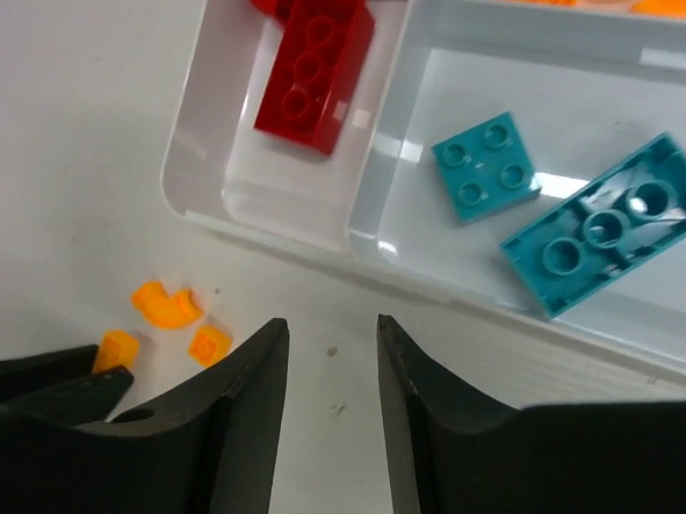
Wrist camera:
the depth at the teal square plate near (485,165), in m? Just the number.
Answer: 0.167
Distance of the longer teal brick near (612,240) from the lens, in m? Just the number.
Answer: 0.152
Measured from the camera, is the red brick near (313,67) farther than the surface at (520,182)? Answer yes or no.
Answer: yes
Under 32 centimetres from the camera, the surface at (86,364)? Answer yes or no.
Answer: yes
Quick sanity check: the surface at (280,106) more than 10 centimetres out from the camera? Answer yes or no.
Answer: yes
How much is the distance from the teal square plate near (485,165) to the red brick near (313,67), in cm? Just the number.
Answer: 8.6
